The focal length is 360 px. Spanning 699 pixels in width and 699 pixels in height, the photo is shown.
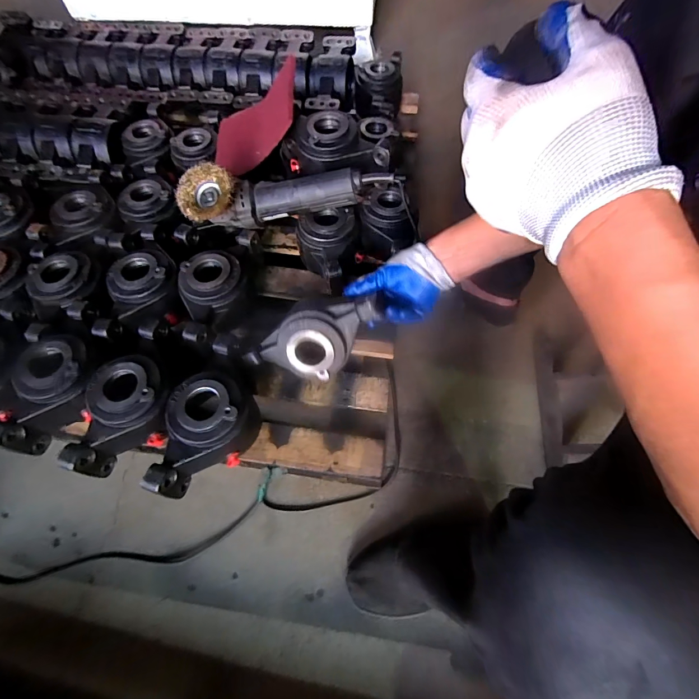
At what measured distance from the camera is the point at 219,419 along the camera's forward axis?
47.7 centimetres

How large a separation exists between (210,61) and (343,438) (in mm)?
961

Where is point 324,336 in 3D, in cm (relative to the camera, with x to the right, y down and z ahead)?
(-3.6, -1.9, 51.9)

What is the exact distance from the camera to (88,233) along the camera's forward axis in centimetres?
65.4

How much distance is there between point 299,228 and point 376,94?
1.506 ft

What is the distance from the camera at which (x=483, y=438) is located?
0.65 m

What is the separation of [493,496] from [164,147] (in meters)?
0.93

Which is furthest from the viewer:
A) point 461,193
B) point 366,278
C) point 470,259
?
point 461,193

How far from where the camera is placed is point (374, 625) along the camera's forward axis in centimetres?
53.8

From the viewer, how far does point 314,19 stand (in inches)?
48.28

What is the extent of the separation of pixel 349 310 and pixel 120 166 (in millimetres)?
577

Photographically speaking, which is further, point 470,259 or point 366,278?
point 366,278

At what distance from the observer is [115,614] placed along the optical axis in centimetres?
55.4

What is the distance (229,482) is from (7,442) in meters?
0.31

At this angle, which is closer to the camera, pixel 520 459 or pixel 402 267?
pixel 402 267

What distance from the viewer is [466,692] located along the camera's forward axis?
1.619 feet

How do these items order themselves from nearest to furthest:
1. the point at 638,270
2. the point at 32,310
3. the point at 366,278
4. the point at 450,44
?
the point at 638,270 < the point at 366,278 < the point at 32,310 < the point at 450,44

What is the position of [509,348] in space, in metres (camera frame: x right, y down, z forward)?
(0.339, -0.002, 0.768)

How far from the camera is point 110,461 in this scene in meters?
0.53

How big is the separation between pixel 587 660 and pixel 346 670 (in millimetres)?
491

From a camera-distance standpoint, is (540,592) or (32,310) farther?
(32,310)

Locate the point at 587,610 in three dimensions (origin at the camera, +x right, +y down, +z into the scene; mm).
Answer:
(99, 109, 152)

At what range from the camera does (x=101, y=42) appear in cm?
91.2
